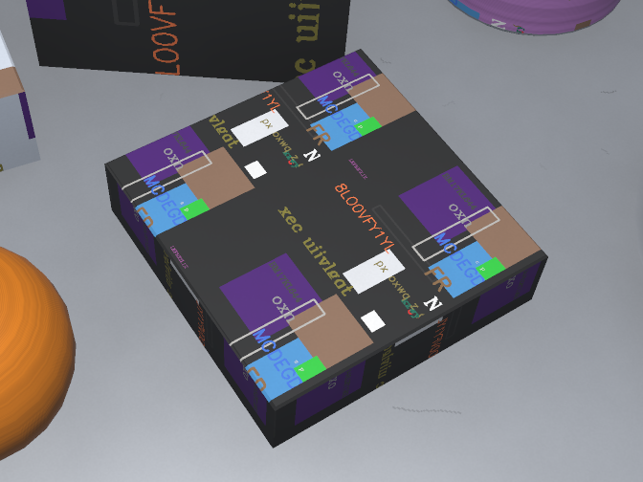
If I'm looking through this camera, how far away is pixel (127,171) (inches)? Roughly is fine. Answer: Around 15 inches
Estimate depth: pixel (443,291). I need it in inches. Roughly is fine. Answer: Around 14 inches
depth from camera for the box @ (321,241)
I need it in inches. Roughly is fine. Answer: Around 15 inches
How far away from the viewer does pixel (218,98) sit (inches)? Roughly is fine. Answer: Around 17 inches
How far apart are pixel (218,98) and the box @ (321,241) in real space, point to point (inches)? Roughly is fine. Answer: Around 4 inches
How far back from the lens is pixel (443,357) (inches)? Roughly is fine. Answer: Around 15 inches
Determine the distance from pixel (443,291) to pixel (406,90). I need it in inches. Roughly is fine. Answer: Around 4 inches
